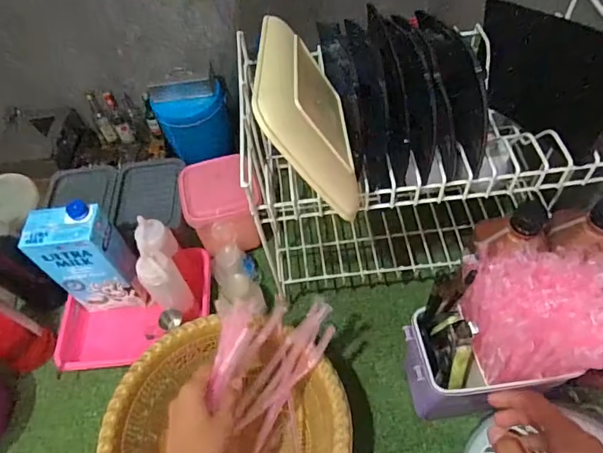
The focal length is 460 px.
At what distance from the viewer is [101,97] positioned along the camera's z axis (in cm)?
196.5

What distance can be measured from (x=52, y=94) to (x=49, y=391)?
67.61 inches

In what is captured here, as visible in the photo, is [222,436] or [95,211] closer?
[222,436]

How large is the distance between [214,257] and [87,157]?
1535 millimetres

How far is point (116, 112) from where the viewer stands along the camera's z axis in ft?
6.603

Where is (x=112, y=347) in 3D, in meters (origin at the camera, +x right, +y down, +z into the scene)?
(-0.300, 0.192, 0.730)

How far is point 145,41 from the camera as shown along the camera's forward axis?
72.75 inches

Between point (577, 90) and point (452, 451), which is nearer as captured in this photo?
point (577, 90)

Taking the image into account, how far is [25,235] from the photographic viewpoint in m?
0.583

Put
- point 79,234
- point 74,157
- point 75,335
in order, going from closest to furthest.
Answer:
point 79,234 < point 75,335 < point 74,157

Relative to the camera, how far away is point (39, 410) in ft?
2.181

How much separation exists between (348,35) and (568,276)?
14.85 inches

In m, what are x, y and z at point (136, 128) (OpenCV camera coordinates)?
(-0.737, -0.440, 2.054)

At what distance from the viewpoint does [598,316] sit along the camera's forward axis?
407 mm

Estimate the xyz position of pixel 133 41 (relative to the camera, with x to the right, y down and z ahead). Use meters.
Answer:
(-0.679, -0.746, 1.850)

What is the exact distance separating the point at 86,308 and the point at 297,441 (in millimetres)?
391

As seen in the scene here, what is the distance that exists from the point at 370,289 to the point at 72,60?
180.3 cm

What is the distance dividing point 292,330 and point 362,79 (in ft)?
1.088

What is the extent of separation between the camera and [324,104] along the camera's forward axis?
0.471 m

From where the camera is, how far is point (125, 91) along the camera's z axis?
76.53 inches

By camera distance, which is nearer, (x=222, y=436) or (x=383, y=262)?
(x=222, y=436)

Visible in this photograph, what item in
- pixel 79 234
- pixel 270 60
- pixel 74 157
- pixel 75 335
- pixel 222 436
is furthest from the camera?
pixel 74 157

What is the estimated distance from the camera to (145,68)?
1.893m
